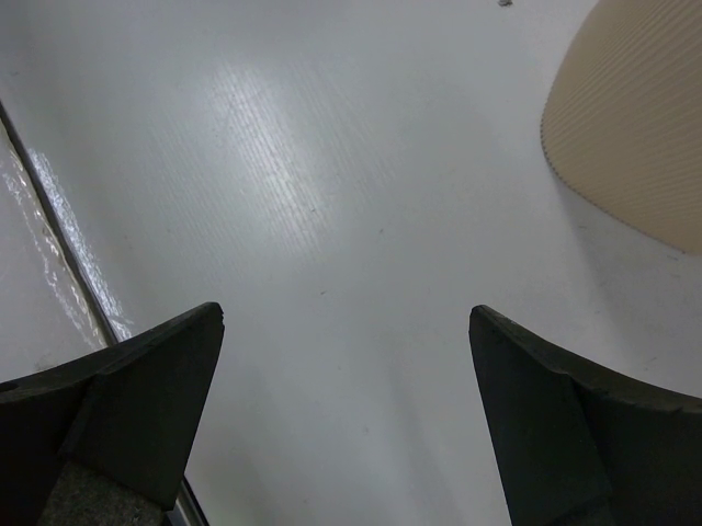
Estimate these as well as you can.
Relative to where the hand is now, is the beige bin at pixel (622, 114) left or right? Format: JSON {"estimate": "right"}
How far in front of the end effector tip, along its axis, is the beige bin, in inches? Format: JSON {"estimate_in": 5.9}
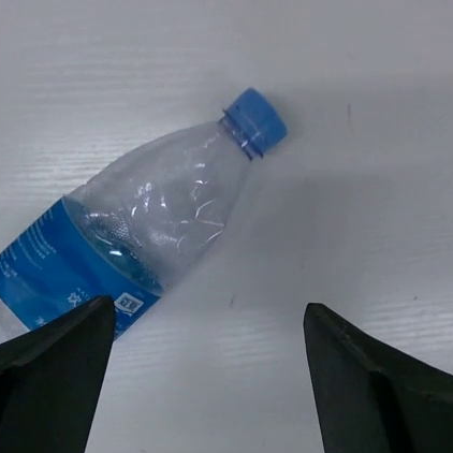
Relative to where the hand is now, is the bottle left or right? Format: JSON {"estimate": "left"}
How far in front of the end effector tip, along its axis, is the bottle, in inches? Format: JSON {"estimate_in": 3.0}
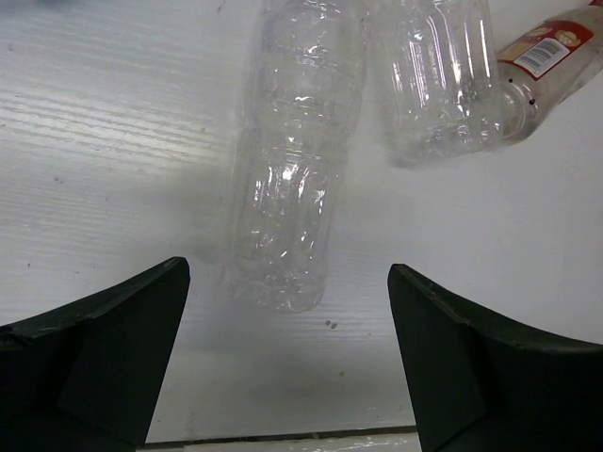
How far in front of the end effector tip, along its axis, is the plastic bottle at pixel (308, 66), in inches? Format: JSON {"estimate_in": 5.6}
